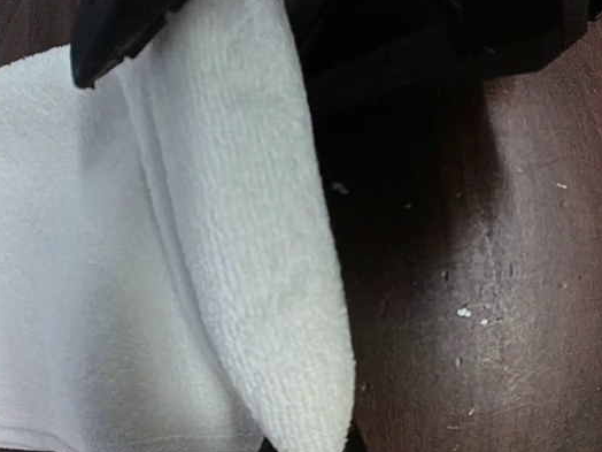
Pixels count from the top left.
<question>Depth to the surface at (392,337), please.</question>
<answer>About 103 mm.</answer>
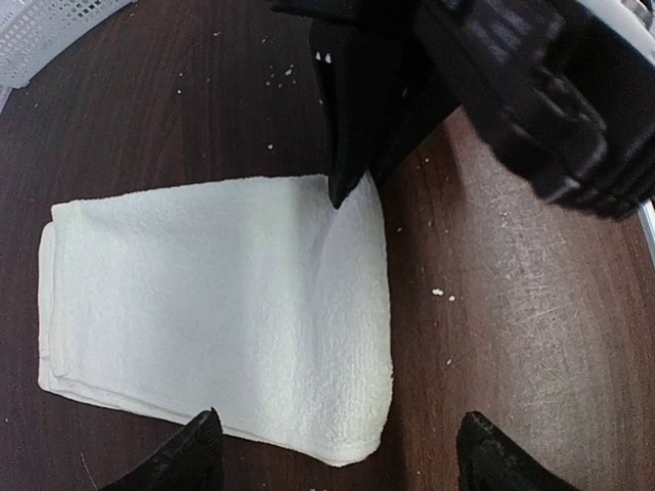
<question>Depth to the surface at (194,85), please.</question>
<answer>About 225 mm.</answer>
